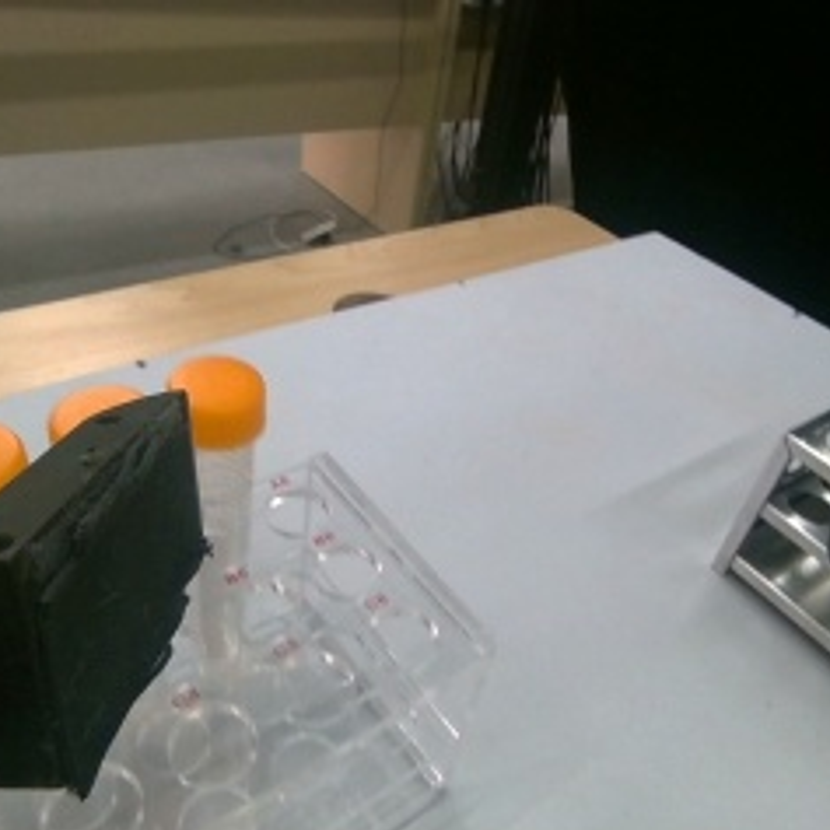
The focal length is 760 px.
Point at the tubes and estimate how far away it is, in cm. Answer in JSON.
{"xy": [218, 397], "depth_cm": 16.1}
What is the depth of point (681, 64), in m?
1.22
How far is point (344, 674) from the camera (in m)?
0.17
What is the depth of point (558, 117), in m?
1.49
